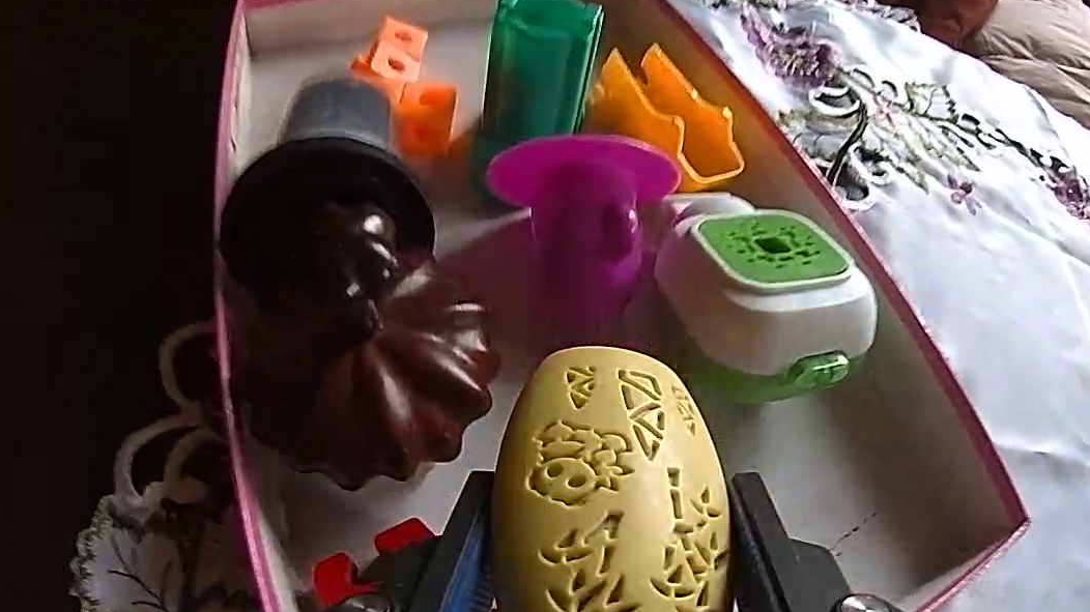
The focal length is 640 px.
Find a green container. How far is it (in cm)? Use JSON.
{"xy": [540, 62], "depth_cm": 19.0}
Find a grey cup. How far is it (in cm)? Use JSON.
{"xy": [338, 114], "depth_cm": 15.9}
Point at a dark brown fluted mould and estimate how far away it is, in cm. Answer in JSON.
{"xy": [379, 394], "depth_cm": 12.7}
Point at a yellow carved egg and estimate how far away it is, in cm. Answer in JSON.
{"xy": [618, 590], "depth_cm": 8.6}
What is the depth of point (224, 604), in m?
0.124
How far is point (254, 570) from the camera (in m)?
0.106
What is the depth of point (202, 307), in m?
0.168
